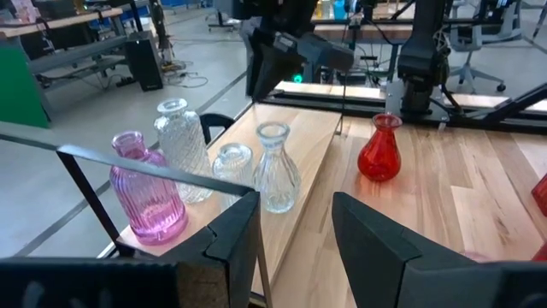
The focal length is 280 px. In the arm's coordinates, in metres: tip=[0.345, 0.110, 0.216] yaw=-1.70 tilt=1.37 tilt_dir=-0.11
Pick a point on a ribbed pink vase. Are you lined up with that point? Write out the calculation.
Ribbed pink vase: pixel (146, 188)
Spot straight below the gripper: below the picture
Error right in the picture ≈ -0.156 m
Error up in the picture ≈ 0.148 m
Picture right, in the arm's axes = (cos(yaw), sin(yaw)) = (cos(-1.70), sin(-1.70)) = (-0.129, -0.992)
Picture up, in the arm's axes = (-sin(yaw), cos(yaw)) = (0.992, -0.129)
Move = error right × picture right + error up × picture up = -0.156 × (-0.129, -0.992) + 0.148 × (0.992, -0.129) = (0.167, 0.136) m
Target = tip + move = (0.345, 0.110) + (0.167, 0.136) = (0.512, 0.246) m
Length of the move = √(0.167² + 0.136²) = 0.215 m
Lined up (within 0.02 m)? 0.215 ≥ 0.02, so no
